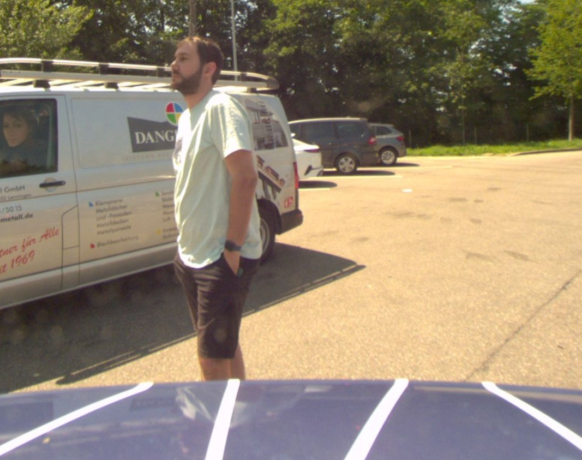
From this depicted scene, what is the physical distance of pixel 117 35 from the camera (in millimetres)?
22291

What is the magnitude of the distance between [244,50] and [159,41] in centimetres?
567

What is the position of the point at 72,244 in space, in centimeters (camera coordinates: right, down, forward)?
(-170, 11, 376)

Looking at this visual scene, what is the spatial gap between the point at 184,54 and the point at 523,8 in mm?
32007

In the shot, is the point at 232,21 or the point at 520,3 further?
the point at 520,3

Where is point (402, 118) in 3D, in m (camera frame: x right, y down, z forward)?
(6.57, -6.77, 30.15)

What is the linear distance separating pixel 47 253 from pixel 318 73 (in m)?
23.8

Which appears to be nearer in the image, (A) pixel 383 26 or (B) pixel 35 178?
(B) pixel 35 178

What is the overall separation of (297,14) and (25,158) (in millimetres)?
24189

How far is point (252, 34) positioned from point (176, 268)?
27.4 m

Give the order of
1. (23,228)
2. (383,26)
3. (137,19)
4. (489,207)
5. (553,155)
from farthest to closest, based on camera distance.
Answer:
(383,26)
(137,19)
(553,155)
(489,207)
(23,228)

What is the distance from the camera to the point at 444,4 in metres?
30.9

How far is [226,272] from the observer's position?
1.97 meters

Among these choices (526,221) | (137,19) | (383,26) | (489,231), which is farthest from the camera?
(383,26)

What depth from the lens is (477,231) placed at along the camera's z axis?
7920 mm

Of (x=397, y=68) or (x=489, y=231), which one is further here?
(x=397, y=68)

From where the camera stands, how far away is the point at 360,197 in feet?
37.0

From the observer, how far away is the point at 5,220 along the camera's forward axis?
11.0 ft

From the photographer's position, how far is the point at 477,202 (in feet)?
34.6

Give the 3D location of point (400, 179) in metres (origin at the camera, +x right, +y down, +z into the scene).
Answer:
(3.08, -1.53, 14.86)

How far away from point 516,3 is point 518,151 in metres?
22.2

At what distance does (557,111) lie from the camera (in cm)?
3627

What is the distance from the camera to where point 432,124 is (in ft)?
109
